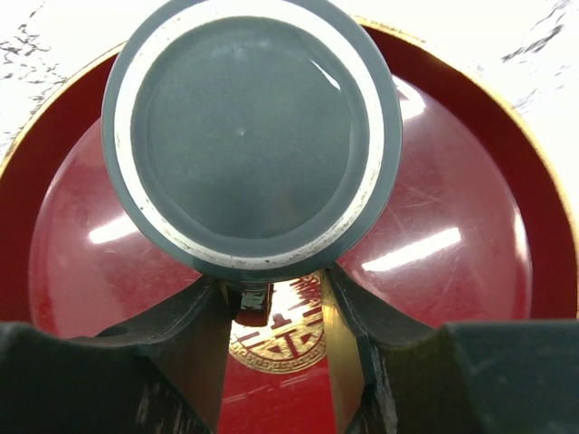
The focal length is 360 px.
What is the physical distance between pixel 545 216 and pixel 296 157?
0.461ft

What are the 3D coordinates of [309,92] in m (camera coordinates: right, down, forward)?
(0.005, -0.036, 0.102)

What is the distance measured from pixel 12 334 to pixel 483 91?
174 mm

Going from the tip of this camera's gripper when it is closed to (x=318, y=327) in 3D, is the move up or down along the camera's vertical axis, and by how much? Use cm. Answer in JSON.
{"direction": "down", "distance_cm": 4.1}

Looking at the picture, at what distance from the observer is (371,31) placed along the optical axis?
0.15 meters

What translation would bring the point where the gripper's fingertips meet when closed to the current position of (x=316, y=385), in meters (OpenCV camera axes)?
(0.020, 0.078, 0.058)

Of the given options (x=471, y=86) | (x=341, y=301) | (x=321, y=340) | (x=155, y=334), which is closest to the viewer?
(x=155, y=334)

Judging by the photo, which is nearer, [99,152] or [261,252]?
[261,252]

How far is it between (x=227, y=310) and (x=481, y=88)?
0.14 metres

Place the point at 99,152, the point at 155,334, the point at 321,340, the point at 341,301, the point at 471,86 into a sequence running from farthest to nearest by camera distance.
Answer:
the point at 321,340, the point at 99,152, the point at 471,86, the point at 341,301, the point at 155,334

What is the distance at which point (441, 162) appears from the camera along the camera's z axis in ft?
0.59

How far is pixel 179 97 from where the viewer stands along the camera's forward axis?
4.02 inches

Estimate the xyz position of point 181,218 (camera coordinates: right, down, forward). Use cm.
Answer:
(-3.3, 0.0, 10.6)

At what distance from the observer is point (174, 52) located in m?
0.10

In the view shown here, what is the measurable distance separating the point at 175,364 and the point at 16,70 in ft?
0.60

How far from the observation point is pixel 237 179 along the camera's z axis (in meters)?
0.11

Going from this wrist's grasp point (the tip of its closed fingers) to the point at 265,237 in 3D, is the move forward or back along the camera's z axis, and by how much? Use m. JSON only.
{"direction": "back", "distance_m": 0.042}

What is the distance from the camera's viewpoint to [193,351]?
85 mm

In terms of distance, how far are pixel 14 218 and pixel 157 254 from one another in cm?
7.1

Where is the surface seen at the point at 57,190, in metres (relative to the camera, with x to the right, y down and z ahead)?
(-0.121, -0.015, 0.182)

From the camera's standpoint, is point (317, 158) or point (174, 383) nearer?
point (174, 383)

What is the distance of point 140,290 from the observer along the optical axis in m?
0.20

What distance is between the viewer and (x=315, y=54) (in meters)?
0.10

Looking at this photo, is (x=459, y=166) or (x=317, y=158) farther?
(x=459, y=166)

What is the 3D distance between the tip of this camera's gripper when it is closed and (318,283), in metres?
0.05

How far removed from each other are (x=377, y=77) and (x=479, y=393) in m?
0.09

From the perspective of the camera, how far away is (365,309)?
88 mm
